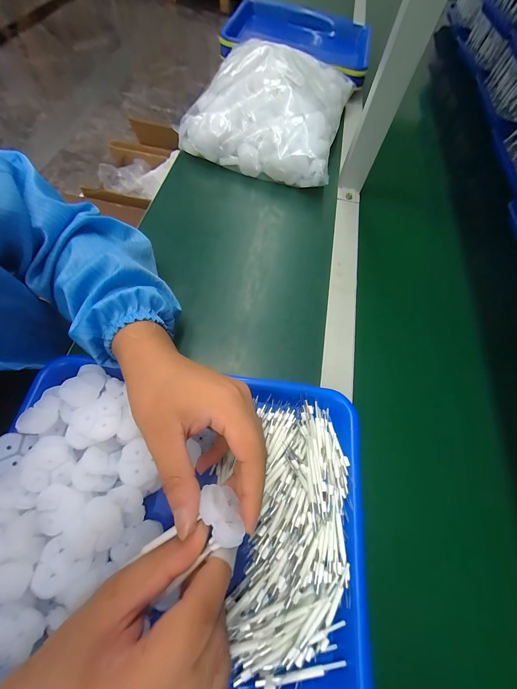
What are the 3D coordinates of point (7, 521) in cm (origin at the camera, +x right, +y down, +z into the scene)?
(-19.4, 13.7, 20.2)

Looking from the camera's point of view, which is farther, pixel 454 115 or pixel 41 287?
pixel 454 115

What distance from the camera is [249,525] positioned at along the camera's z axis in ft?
0.557

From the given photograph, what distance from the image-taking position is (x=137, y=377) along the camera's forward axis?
0.195 meters

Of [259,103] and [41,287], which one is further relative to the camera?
[259,103]

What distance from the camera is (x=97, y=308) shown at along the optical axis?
8.53 inches

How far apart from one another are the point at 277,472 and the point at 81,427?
7.07 inches

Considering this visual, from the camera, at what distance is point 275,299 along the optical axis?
14.35 inches

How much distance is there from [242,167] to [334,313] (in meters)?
0.302

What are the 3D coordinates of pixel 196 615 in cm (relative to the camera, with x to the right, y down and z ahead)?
(-3.1, 13.5, 13.0)

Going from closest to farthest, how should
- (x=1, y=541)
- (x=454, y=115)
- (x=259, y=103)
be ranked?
(x=1, y=541), (x=259, y=103), (x=454, y=115)

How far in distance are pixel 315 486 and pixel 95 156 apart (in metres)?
1.805

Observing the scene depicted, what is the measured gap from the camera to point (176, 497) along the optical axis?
0.158m

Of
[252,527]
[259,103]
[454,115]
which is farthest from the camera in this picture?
[454,115]

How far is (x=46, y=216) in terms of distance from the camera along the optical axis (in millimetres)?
247

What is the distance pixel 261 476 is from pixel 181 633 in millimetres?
79

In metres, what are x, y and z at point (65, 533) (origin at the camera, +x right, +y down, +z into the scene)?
(-0.153, 0.150, 0.206)

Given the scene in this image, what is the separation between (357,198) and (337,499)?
467 mm

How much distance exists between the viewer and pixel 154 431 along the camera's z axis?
0.179 metres

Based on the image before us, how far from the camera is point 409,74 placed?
325 millimetres

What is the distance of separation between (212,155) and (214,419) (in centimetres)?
45.4

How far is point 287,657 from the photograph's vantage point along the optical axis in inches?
7.74

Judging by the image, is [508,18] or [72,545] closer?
[72,545]
